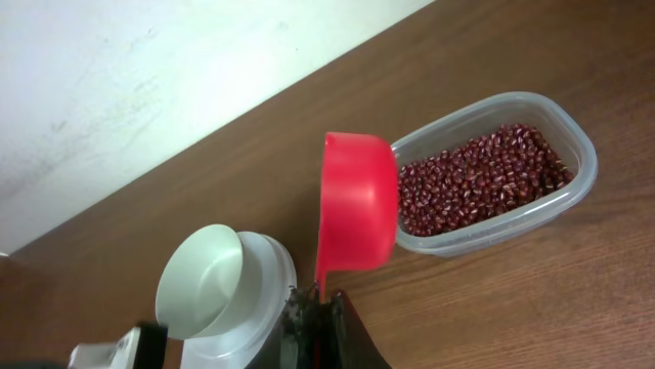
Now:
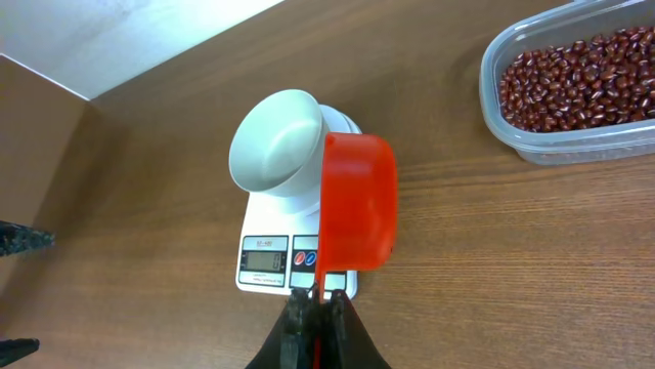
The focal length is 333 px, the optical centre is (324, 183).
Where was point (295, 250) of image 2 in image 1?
out of view
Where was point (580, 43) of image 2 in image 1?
[445, 152]
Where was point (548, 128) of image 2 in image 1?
[439, 227]
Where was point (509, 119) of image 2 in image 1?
[406, 224]
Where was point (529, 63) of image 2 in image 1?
[412, 172]
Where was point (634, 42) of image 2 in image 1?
[481, 148]
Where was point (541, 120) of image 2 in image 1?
[433, 220]
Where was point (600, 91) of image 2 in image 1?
[468, 191]
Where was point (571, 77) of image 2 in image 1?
[444, 181]
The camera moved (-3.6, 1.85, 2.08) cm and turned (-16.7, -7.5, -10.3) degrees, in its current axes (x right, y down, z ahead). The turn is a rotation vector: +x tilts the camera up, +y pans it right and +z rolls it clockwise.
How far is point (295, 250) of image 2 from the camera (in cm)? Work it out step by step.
In image 1: out of view, so can't triangulate
Depth: about 35.9 cm
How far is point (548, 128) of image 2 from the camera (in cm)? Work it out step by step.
In image 1: (439, 227)
Lens distortion: small
Without the rotation = (439, 227) rotated by (16.7, 7.5, 10.3) degrees = (488, 154)
Shift in x = 488 - 548 = -60 px
Pixels from centre = 488 - 324 = 164 px
Depth = (focal length * move right - pixels from centre * move ahead) / shift = (333 * (-3.6) - 164 * 2.08) / (-60) = (-1198.8 - 341.12) / (-60) = -1539.92 / (-60) = 25.7 cm
